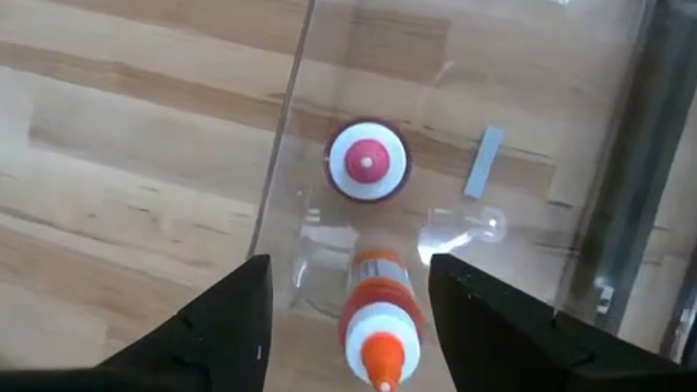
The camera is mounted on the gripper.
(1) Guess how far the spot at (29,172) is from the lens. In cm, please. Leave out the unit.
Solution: 27.2
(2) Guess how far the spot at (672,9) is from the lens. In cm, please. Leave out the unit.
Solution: 24.2
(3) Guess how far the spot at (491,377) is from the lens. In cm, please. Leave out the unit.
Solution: 7.9
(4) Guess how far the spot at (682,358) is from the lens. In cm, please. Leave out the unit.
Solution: 25.2
